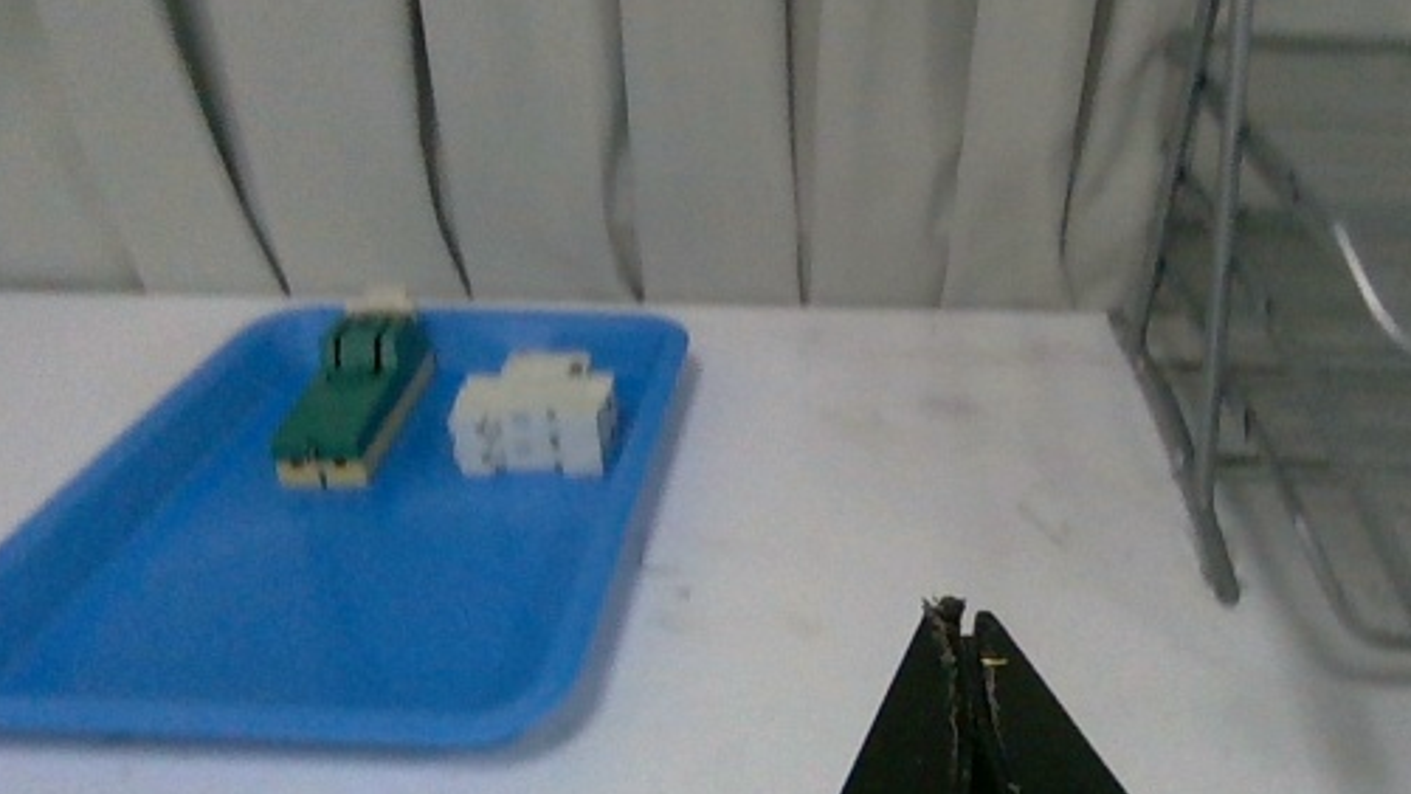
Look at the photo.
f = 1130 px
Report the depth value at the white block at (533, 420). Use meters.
Looks like 0.572m.
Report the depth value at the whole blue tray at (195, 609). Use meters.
Looks like 0.502m.
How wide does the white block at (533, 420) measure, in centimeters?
Around 8.2cm across.
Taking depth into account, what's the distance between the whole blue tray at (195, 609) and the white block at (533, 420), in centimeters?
About 17.2cm apart.
